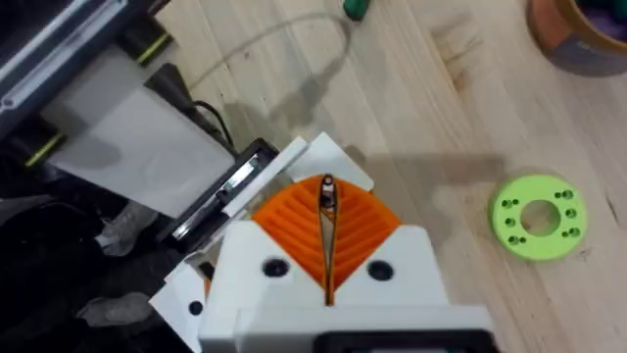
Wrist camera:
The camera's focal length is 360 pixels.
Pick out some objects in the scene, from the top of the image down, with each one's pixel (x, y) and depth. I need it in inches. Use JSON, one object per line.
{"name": "brown round container", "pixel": [560, 28], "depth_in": 12.3}
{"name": "lime green plastic ring", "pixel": [507, 204], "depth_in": 14.8}

